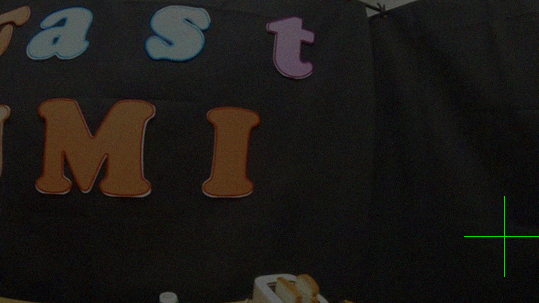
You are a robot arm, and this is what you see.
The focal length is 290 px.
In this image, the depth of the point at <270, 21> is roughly 95.2 centimetres.
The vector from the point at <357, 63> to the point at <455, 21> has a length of 45.7 centimetres.
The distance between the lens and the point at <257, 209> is 89.7 centimetres.
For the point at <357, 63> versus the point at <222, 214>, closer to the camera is the point at <222, 214>.
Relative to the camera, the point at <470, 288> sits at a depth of 58.9 centimetres.
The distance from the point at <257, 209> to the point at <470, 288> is 73.5 centimetres.
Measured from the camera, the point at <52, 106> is 64.4 centimetres away.
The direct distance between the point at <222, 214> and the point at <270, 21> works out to 78.6 centimetres.
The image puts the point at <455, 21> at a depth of 77.0 centimetres.
